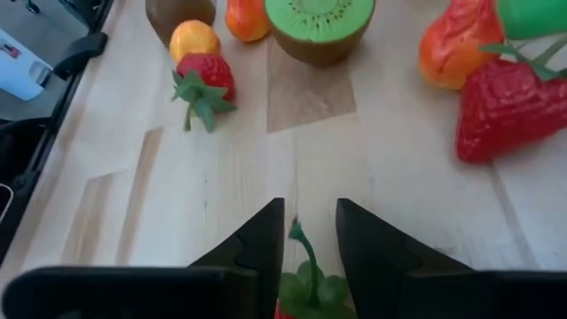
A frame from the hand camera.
depth at the halved kiwi near (319, 26) (cm) = 12.8
depth to the strawberry near (205, 81) (cm) = 14.9
the green stem near (303, 285) depth value (cm) = 10.1
depth margin the spot at (194, 29) over the spot at (366, 264) (cm) = 9.4
depth of the spot at (17, 264) (cm) = 17.6
